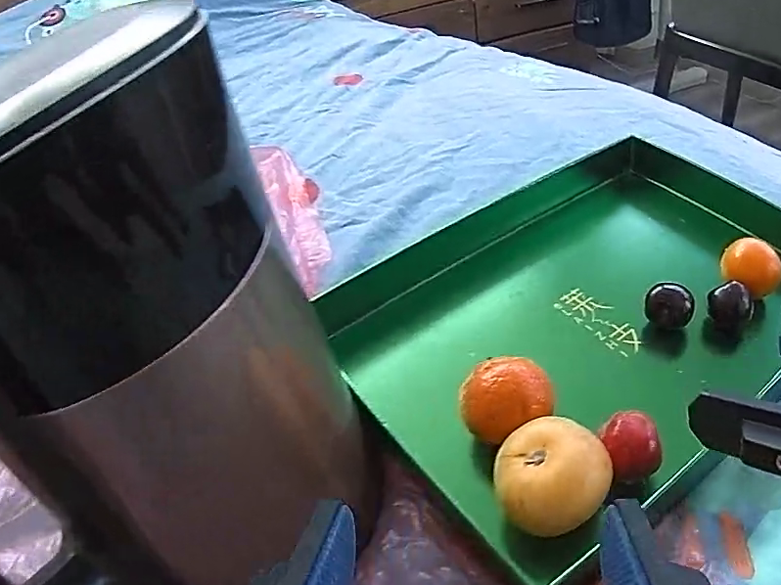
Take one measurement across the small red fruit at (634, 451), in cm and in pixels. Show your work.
Real size ≈ 3.4 cm
Edge pixels: (621, 412), (644, 480)
Size in pixels = sqrt((644 - 621)^2 + (480 - 412)^2) = 72 px
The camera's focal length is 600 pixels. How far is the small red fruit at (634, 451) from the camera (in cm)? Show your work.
Depth = focal length * real size / size in pixels = 600 * 3.4 / 72 = 28.3 cm
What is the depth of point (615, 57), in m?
1.95
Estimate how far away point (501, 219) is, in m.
0.41
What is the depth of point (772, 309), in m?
0.35
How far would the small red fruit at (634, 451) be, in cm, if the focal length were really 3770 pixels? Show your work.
Depth = focal length * real size / size in pixels = 3770 * 3.4 / 72 = 178.0 cm
